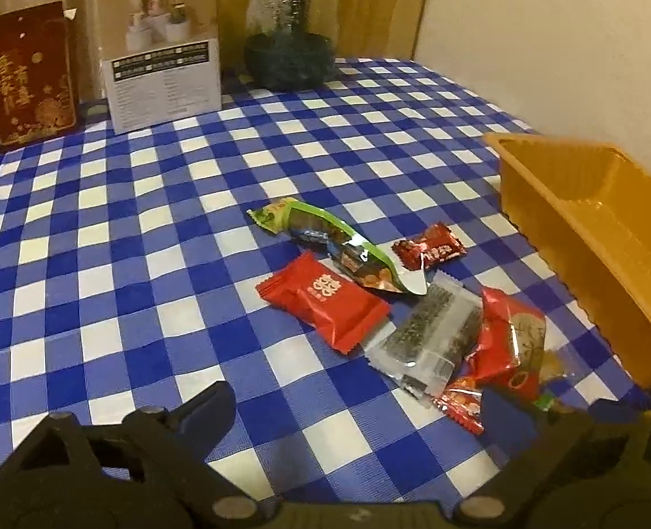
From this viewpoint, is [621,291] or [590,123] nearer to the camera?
[621,291]

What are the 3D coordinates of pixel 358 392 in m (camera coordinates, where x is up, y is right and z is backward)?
(-0.071, 0.018, -0.227)

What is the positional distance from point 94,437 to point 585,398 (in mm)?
269

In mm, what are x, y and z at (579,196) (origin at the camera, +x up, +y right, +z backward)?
(79, 280, -403)

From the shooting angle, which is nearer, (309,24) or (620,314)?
(620,314)

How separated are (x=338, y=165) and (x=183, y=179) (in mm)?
148

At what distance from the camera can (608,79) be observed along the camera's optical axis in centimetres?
40.6

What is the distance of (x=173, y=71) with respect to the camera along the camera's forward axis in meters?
0.416

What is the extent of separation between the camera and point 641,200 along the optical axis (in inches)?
14.33

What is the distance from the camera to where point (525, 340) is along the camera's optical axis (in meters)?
0.206

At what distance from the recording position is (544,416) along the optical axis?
0.098 metres

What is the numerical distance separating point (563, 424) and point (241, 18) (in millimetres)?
623

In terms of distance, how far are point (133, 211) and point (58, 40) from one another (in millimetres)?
242

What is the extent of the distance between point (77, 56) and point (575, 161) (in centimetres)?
57.2

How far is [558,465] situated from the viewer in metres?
0.064

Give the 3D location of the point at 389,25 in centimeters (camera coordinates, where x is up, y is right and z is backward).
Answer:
(42.1, 10.4, -64.9)

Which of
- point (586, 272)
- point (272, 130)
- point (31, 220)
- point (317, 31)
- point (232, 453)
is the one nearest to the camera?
point (232, 453)

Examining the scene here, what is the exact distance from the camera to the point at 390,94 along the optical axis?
22.03 inches

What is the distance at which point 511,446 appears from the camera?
0.109 meters

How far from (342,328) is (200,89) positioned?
0.353 metres

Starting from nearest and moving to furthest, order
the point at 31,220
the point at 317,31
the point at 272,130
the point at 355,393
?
the point at 355,393 → the point at 31,220 → the point at 272,130 → the point at 317,31

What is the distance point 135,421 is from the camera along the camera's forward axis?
87 millimetres
